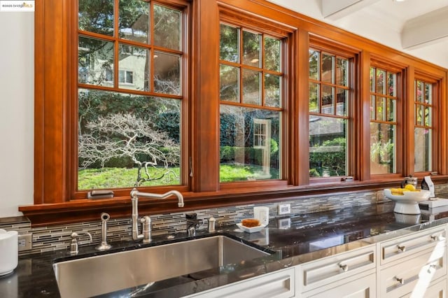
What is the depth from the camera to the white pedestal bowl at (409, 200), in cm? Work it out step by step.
Edges: (383, 194), (429, 196)
Actual size parallel to the image plane ≈ 36.2 cm
Size in pixels = √((429 − 383)² + (196 − 194)²) = 46 px
Focal length ≈ 290 px
Distance from the camera = focal length × actual size / size in pixels = 290 × 36.2 / 46 = 228.2 cm
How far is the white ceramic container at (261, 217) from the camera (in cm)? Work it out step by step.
Edges: (262, 206), (262, 225)
Actual size parallel to the image plane ≈ 12.6 cm
Size in pixels = 225 − 206 = 19 px
Distance from the camera = focal length × actual size / size in pixels = 290 × 12.6 / 19 = 192.3 cm
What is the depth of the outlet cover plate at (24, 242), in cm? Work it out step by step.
Edges: (25, 233), (25, 250)
Actual size parallel to the image plane ≈ 7.9 cm
Size in pixels = 250 − 233 = 17 px
Distance from the camera = focal length × actual size / size in pixels = 290 × 7.9 / 17 = 134.8 cm
